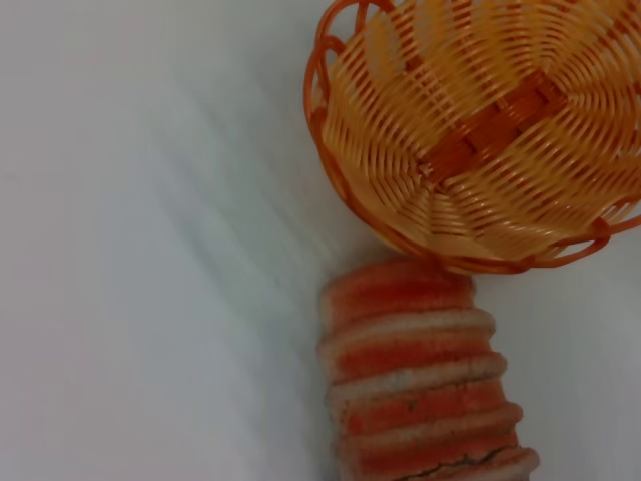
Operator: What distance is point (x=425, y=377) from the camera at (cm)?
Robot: Roughly 18.2 cm.
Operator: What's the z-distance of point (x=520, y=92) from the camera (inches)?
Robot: Roughly 10.4 in.
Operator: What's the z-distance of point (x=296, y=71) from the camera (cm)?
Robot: Roughly 25.7 cm.
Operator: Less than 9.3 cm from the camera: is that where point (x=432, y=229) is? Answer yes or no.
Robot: No.
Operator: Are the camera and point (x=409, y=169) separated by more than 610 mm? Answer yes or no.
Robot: No.
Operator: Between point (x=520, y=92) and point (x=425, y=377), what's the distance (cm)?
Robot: Roughly 14.4 cm.
